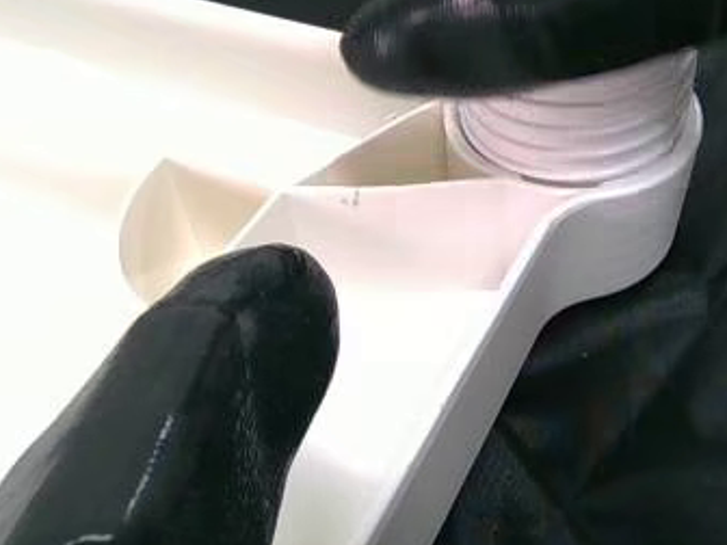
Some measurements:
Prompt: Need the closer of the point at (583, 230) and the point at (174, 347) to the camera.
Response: the point at (174, 347)

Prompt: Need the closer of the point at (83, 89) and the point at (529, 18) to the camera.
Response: the point at (529, 18)

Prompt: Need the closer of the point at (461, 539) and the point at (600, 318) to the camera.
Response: the point at (461, 539)

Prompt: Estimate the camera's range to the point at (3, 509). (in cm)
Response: ~6.6 cm

